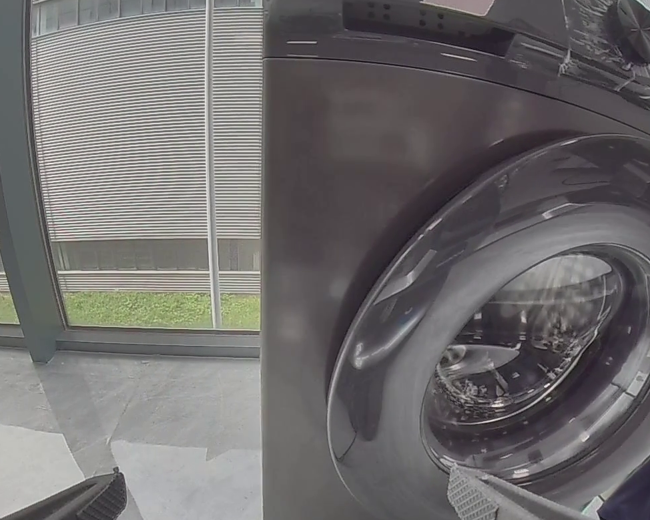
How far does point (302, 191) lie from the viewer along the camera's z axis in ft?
0.80

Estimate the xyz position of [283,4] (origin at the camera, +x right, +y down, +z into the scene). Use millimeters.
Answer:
(-21, -163, 195)

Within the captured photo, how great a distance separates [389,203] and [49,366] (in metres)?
1.21

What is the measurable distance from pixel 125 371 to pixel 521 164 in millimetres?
1116

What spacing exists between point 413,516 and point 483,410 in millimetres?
172

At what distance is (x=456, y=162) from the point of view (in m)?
0.24

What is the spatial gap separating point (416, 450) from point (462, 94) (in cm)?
31.1

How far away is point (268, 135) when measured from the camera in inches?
9.03

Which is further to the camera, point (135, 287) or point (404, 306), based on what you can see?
point (135, 287)

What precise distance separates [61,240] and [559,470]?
4.442 feet

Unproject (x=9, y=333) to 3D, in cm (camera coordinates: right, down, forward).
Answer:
(-116.0, 24.3, 94.6)

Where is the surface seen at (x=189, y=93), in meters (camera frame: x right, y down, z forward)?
(-0.361, -0.471, 0.875)

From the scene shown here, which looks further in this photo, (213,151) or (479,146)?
(213,151)

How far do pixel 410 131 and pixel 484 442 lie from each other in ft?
1.33

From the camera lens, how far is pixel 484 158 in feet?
0.80

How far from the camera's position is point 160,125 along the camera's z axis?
2.927 feet

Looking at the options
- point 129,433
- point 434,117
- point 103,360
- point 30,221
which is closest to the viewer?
point 434,117

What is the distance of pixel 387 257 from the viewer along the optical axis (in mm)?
266

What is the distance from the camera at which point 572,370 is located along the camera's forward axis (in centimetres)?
43.0

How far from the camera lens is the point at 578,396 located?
1.322 feet

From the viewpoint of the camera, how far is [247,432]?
77.5 centimetres

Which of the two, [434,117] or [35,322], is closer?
[434,117]

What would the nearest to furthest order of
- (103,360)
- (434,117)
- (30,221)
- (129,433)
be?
(434,117), (129,433), (30,221), (103,360)
